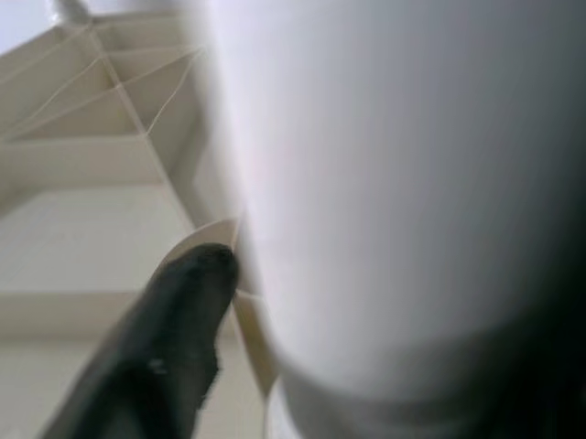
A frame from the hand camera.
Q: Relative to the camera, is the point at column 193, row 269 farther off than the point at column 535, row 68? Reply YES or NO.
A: YES
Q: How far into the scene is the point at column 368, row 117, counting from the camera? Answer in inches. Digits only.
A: 1.9
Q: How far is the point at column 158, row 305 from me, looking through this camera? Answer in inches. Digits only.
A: 2.6
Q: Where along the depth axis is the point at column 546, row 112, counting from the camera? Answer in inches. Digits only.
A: 1.9
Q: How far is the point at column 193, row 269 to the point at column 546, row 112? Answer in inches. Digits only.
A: 2.5
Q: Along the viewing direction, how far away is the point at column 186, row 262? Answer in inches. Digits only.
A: 3.0
